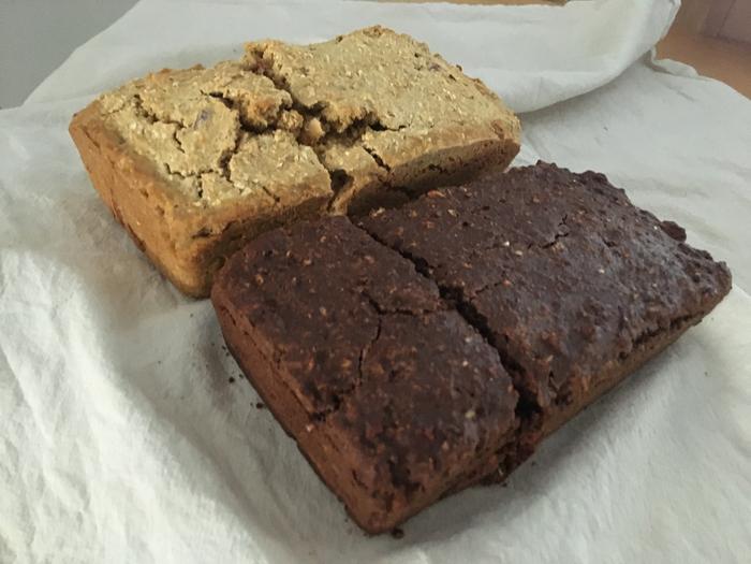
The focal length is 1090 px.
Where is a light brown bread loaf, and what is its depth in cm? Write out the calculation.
Position in the image: (282, 143)
Edges: (92, 182), (498, 101)
Apparent span = √((498 − 92)² + (182 − 101)²) = 414 px
Real span ≈ 18.6 cm
Distance from the camera = focal length × real span ÷ apparent span = 1090 × 18.6 ÷ 414 = 49.0 cm
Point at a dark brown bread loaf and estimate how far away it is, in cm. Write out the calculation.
Position in the image: (457, 327)
Edges: (255, 387), (706, 254)
Apparent span = √((706 − 255)² + (387 − 254)²) = 470 px
Real span ≈ 18.4 cm
Distance from the camera = focal length × real span ÷ apparent span = 1090 × 18.4 ÷ 470 = 42.7 cm
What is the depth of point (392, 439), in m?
0.388
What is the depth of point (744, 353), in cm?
49.6
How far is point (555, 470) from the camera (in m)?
0.445
